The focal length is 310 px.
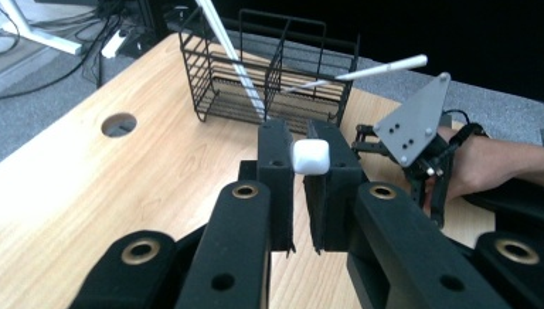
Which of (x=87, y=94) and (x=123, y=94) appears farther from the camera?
(x=87, y=94)

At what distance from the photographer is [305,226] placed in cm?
36.5

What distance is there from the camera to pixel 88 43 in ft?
5.35

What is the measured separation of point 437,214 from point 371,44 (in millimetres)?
1074

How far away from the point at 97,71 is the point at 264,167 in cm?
169.1

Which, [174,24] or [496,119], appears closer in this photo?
[496,119]

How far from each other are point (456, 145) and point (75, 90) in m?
1.57

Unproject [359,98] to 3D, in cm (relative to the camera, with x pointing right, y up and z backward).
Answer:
(14.6, 9.4, -51.0)

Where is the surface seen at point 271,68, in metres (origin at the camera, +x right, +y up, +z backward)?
(-0.001, 0.097, -0.348)

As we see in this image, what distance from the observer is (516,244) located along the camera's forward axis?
6.1 cm

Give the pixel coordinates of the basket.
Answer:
(274, 71)

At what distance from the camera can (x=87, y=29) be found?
1.71 metres

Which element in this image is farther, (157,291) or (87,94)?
(87,94)

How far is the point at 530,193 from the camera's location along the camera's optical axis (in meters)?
0.38

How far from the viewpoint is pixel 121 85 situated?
505 millimetres

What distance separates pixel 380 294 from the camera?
71mm

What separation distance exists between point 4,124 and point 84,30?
2.376 ft

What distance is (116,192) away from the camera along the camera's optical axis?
382mm
